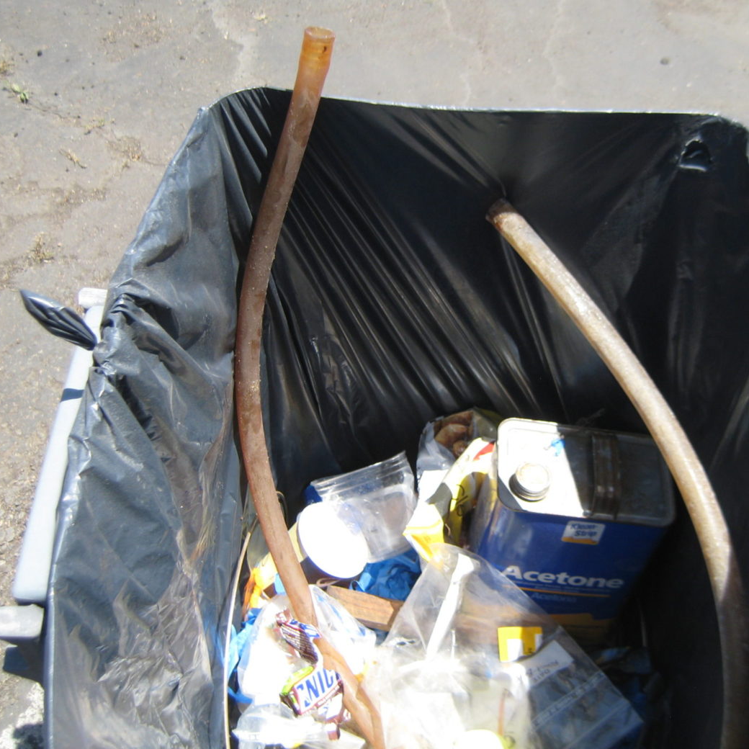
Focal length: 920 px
spatial distance the white plastic lid at 331,541 to the acetone can at 572,518 (millimetres): 289
nearer item, the acetone can at 572,518 vs the spot at 287,356: acetone can at 572,518
estimated depth of the plastic container at 374,503 (millimetres): 1023
depth to the white plastic lid at 331,541 (millimetres): 969
Euclidean the spot at 39,549–the plastic container at 374,503 (millimetres): 461
range delta the spot at 600,498 minus the spot at 39,549 (millimetres): 208
